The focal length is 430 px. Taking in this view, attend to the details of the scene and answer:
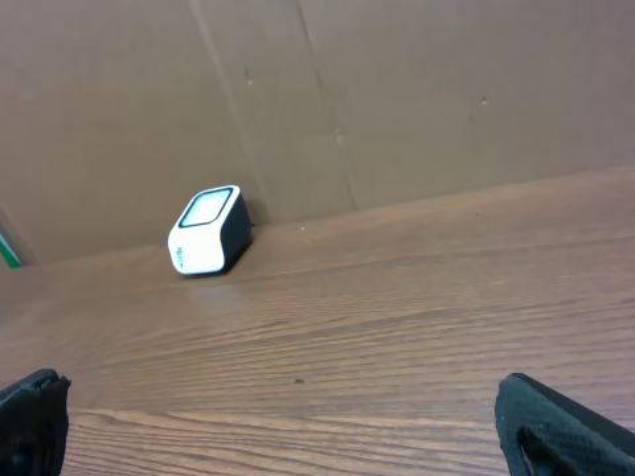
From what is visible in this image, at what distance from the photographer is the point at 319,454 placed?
0.296 meters

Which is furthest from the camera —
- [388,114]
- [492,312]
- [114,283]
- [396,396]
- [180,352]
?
[114,283]

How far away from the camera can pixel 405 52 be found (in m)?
0.535

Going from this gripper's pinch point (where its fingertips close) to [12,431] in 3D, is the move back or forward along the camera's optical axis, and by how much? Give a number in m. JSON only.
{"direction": "back", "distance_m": 0.025}

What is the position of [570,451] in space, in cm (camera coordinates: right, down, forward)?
(4.2, 3.6, 7.4)

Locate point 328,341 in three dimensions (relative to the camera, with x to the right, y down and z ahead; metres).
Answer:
(0.010, 0.096, 0.400)

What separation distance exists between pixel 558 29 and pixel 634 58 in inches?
3.36

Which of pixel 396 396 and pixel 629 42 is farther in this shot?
pixel 629 42

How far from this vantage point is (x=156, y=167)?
2.372 ft

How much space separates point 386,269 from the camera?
0.480 meters

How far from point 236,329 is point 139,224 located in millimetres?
442

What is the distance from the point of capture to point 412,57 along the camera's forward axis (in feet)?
1.758

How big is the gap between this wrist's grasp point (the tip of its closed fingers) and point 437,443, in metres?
0.224

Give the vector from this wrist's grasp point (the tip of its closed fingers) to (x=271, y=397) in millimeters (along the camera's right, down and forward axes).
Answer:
(-33, 98, 261)

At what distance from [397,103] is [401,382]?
1.222 feet

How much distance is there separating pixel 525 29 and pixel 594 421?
1.746 feet

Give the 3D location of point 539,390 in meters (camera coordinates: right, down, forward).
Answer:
(0.042, 0.029, 0.084)

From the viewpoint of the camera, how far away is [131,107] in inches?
26.81

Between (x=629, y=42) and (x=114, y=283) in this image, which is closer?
(x=629, y=42)

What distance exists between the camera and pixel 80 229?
0.860 m

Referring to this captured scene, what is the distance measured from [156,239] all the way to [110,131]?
21.3 cm

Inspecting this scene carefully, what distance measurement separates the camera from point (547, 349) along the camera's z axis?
0.321m

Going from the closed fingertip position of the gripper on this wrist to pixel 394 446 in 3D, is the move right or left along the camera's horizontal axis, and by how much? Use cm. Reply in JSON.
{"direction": "right", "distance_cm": 5.6}

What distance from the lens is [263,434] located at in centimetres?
32.4

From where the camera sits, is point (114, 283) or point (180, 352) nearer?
point (180, 352)

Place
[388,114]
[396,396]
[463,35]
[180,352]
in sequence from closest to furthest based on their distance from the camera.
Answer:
[396,396]
[180,352]
[463,35]
[388,114]

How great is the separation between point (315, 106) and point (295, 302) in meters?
0.282
